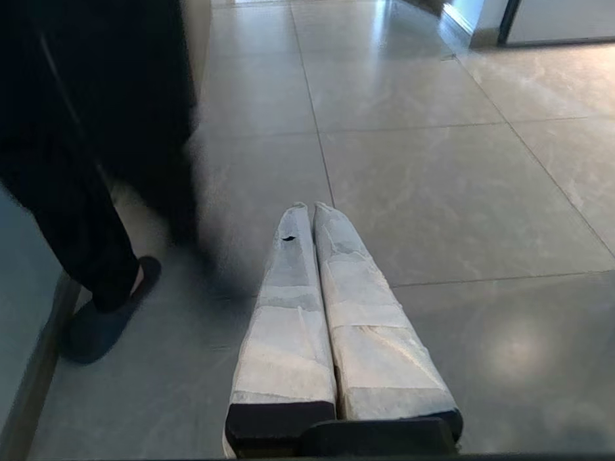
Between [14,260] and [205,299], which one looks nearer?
[14,260]

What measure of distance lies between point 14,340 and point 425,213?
0.95 m

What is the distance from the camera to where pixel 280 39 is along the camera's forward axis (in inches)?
76.41

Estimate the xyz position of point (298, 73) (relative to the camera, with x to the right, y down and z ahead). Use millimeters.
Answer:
(-39, -615, 1697)

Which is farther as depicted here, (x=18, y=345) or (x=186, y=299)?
(x=186, y=299)

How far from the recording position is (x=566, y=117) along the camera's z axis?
147.7cm

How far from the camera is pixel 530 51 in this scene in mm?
1838

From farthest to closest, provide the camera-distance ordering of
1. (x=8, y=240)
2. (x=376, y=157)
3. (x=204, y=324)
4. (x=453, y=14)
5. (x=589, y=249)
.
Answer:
(x=453, y=14) → (x=376, y=157) → (x=589, y=249) → (x=204, y=324) → (x=8, y=240)

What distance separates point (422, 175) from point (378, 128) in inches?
10.47

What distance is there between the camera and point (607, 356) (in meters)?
0.86

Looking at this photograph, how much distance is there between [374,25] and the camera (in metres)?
2.06

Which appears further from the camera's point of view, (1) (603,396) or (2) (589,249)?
(2) (589,249)

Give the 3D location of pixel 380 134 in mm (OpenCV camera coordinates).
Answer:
(227, -303, 1394)

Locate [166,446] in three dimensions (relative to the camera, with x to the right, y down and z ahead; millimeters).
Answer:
(-241, 369, 702)

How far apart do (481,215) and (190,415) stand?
33.34 inches

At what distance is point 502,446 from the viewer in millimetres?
716

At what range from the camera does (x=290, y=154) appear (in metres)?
1.30

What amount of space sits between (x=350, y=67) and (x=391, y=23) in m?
0.52

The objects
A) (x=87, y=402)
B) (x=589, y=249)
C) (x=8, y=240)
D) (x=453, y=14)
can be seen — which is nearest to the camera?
(x=8, y=240)

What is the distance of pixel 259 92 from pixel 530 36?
1147 millimetres

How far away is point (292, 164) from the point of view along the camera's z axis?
4.173 ft

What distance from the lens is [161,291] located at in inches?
36.51

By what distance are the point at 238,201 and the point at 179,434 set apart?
609 millimetres
